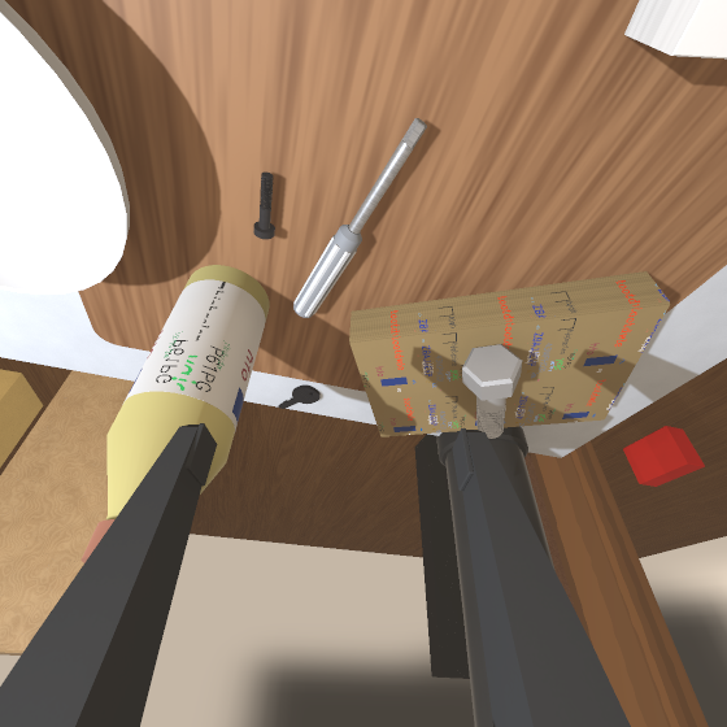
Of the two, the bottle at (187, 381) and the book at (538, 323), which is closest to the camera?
The bottle.

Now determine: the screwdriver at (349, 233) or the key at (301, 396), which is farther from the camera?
The key.

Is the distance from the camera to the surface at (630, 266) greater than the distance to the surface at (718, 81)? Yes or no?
Yes.

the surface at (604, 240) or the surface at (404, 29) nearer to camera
The surface at (404, 29).

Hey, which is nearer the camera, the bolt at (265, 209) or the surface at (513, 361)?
The bolt at (265, 209).

